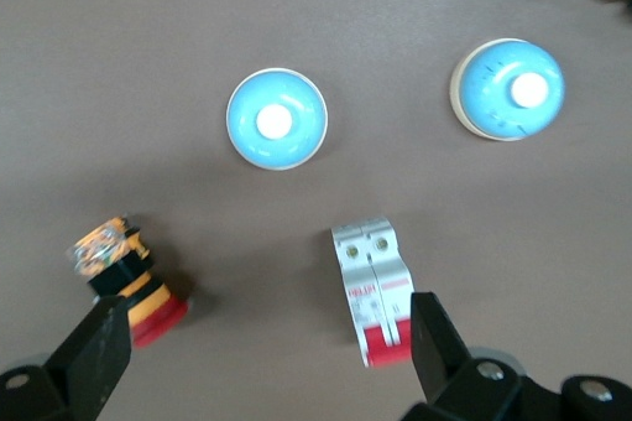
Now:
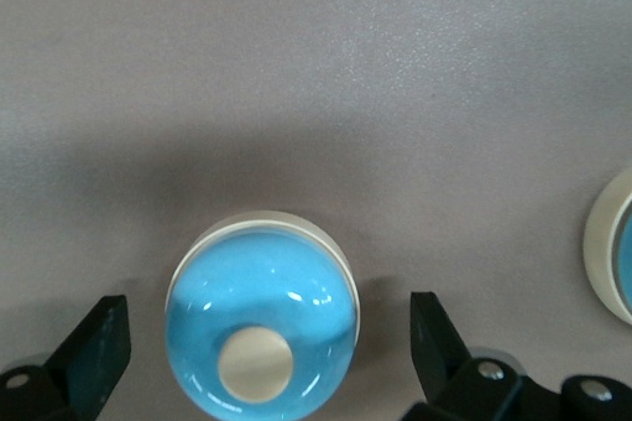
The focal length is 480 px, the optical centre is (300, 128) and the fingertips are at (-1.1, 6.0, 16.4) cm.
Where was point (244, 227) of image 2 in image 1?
[268, 71]
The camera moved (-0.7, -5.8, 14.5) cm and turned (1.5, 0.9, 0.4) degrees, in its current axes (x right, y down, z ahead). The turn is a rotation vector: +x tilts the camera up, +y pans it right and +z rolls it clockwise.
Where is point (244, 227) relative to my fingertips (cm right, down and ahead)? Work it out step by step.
In image 1: (268, 71)
Lens distortion: small
Corrected for the turn = (268, 71) rotated by (-1.5, -0.9, -0.4) degrees = (260, 84)
Disparity in y = 84 - 227 = -143 px
Pixels from centre = 84 - 128 = -44 px
Depth = (focal length · move down - pixels from centre · move ahead) / disparity = (480 · (-5.8) - (-44) · 14.5) / (-143) = (-2784 - (-638)) / (-143) = -2146 / (-143) = 15.0 cm
Right of the camera = (x - centre x) · depth / focal length = (244 - 300) · 15.0 / 480 = -1.8 cm
Down from the camera = (y - centre y) · depth / focal length = (227 - 128) · 15.0 / 480 = 3.1 cm
From the fingertips = (right, down, depth) - fingertips = (-1.8, 3.1, 15.0) - (-1.1, 6.0, 16.4) = (-0.7, -2.9, -1.4) cm
If I closed now, would that point be between the fingertips? no
